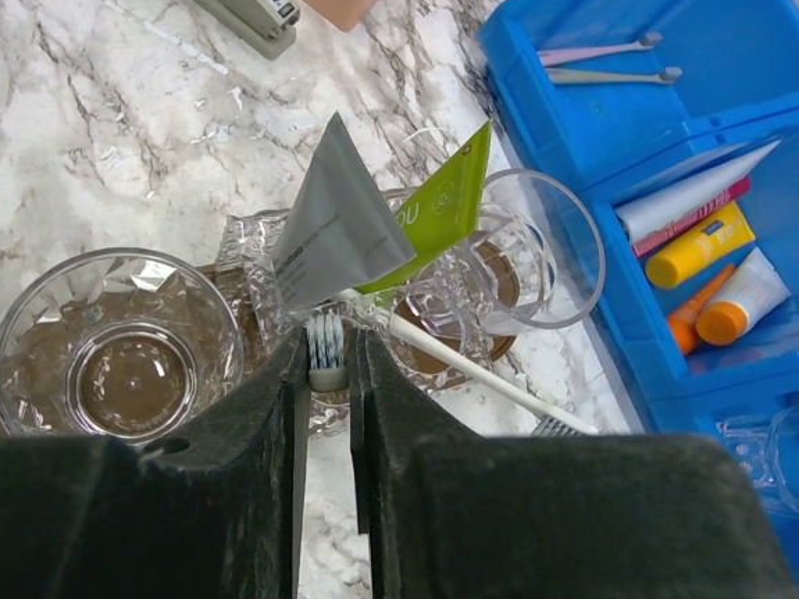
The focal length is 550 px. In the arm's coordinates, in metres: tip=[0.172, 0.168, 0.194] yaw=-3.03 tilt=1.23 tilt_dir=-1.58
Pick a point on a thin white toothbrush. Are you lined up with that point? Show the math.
Thin white toothbrush: pixel (402, 330)
Going straight down, the gripper lands at: (331, 338)
Offset right in the picture ≈ 0.059 m
Offset up in the picture ≈ 0.024 m
Picture right, in the arm's axes = (cos(yaw), sin(yaw)) = (cos(-3.03), sin(-3.03)) = (-0.994, -0.111)
Picture up, in the arm's axes = (-sin(yaw), cos(yaw)) = (0.111, -0.994)
Move = offset right * picture right + offset up * picture up = 0.059 * (-0.994, -0.111) + 0.024 * (0.111, -0.994) = (-0.056, -0.030) m
Target = tip + move = (0.172, 0.168) + (-0.056, -0.030) = (0.116, 0.138) m
Length of the move = sqrt((-0.056)^2 + (-0.030)^2) = 0.064 m
Lined up (within 0.02 m)? 0.064 >= 0.02, so no
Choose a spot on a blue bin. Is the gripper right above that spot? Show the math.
Blue bin: pixel (614, 142)
Going straight down, the gripper lands at: (331, 338)
Offset right in the picture ≈ 0.310 m
Offset up in the picture ≈ 0.224 m
Picture right, in the arm's axes = (cos(yaw), sin(yaw)) = (cos(-3.03), sin(-3.03)) = (-0.994, -0.111)
Picture up, in the arm's axes = (-sin(yaw), cos(yaw)) = (0.111, -0.994)
Move = offset right * picture right + offset up * picture up = 0.310 * (-0.994, -0.111) + 0.224 * (0.111, -0.994) = (-0.283, -0.257) m
Target = tip + move = (0.172, 0.168) + (-0.283, -0.257) = (-0.111, -0.089) m
Length of the move = sqrt((-0.283)^2 + (-0.257)^2) = 0.382 m
Lined up (within 0.02 m)? 0.382 >= 0.02, so no
